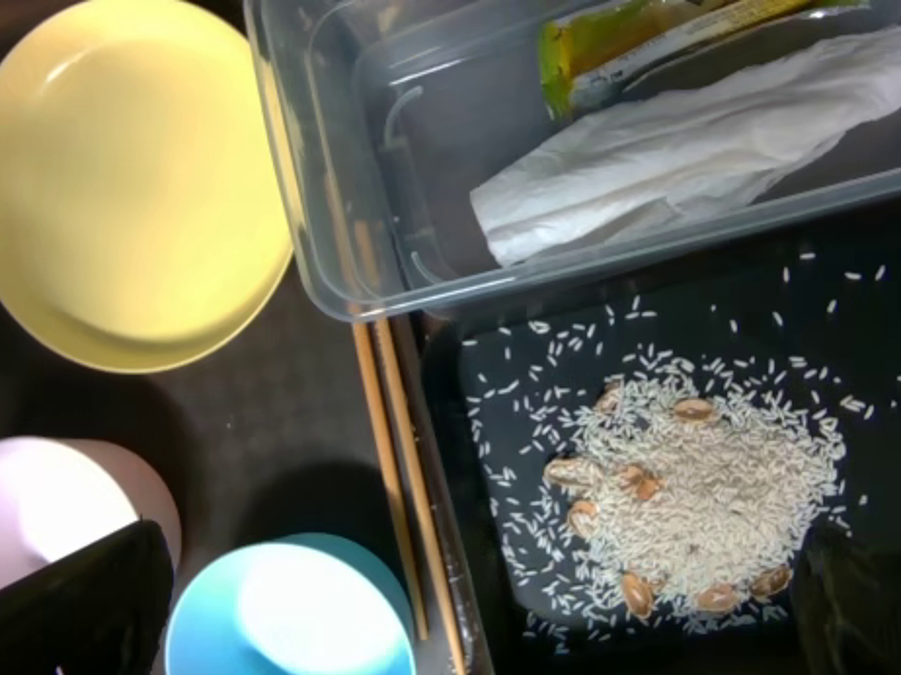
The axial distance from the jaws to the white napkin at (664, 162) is 20.5cm.
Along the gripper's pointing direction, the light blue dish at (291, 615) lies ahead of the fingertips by 17.0cm.
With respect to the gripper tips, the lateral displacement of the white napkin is 7.9cm right.
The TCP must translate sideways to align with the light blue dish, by 9.7cm left.
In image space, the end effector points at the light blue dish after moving down.
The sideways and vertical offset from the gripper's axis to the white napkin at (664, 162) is 7.9cm right and 3.2cm up.
